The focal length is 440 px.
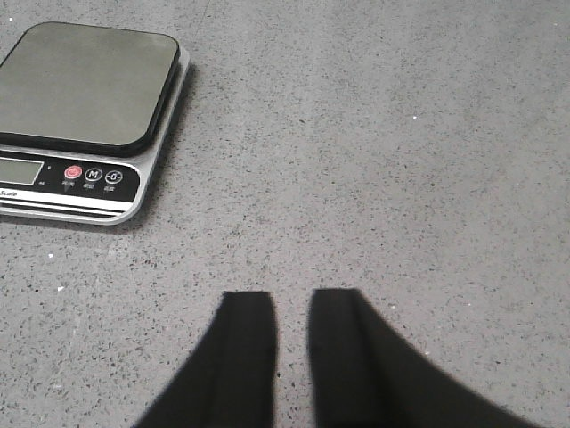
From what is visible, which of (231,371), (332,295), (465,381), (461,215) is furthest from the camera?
(461,215)

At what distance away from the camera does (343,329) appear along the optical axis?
0.090 metres

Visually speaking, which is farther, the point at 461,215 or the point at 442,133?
the point at 442,133

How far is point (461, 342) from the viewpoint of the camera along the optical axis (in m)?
0.290

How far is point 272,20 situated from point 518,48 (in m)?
0.281

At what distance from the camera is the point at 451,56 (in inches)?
19.02

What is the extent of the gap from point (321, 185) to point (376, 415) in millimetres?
294

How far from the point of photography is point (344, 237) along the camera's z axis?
0.332 m

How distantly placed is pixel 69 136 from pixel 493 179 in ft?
1.125

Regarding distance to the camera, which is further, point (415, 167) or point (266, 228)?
point (415, 167)

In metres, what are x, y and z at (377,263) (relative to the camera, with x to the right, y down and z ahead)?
(0.069, 0.044, 0.321)

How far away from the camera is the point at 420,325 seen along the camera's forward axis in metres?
0.295

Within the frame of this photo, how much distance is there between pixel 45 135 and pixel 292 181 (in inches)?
7.35

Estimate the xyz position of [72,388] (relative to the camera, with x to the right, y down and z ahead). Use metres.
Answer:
(-0.121, 0.106, 0.255)

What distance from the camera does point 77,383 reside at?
25.7 cm

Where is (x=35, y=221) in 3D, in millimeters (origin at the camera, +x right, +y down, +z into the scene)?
(-178, 13, 319)

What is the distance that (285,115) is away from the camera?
0.406m

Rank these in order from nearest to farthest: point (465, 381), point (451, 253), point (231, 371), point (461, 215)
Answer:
point (231, 371) → point (465, 381) → point (451, 253) → point (461, 215)

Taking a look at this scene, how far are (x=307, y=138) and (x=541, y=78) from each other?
10.88 inches

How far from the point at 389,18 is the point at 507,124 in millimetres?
193

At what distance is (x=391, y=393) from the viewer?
7.2cm

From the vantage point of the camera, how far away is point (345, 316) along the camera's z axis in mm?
95

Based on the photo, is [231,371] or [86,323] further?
[86,323]
